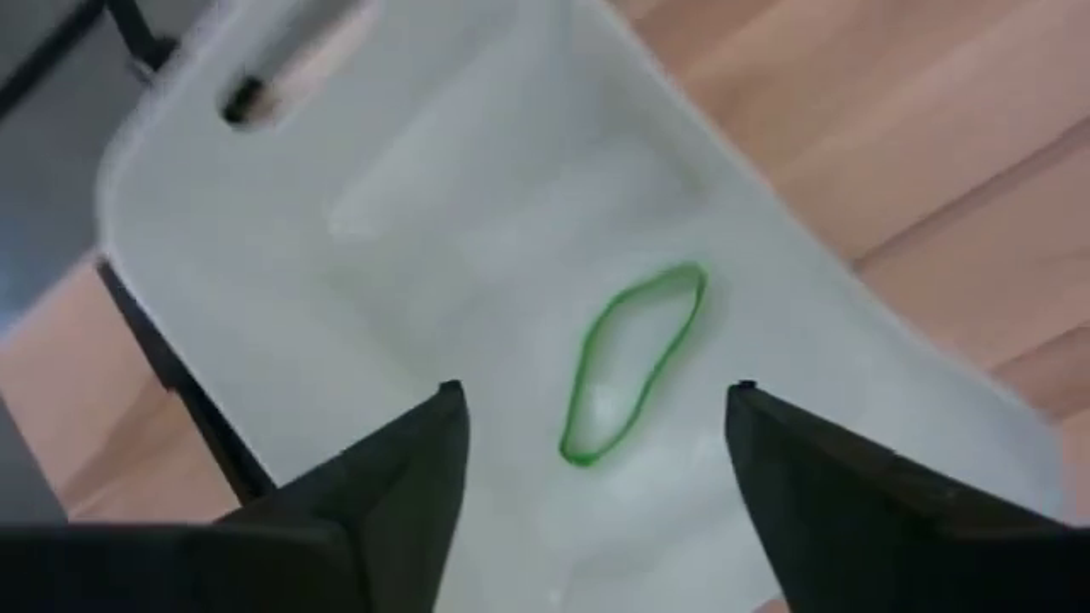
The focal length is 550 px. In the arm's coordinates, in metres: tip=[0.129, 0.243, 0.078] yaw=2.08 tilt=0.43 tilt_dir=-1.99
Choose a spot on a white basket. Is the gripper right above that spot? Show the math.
White basket: pixel (380, 247)
Where the gripper would land: (645, 365)
Gap right in the image ≈ -0.101 m
Gap up in the image ≈ 0.044 m
Image right, in the arm's axes = (cos(yaw), sin(yaw)) = (cos(2.08), sin(2.08)) = (-0.487, 0.873)
Image up, in the arm's axes = (-sin(yaw), cos(yaw)) = (-0.873, -0.487)
Move = gap right · image right + gap up · image up = -0.101 · (-0.487, 0.873) + 0.044 · (-0.873, -0.487) = (0.011, -0.110) m
Target = tip + move = (0.129, 0.243) + (0.011, -0.110) = (0.140, 0.133) m
Length of the move = √(0.011² + (-0.110)²) = 0.111 m
Lined up (within 0.02 m)? 0.111 ≥ 0.02, so no
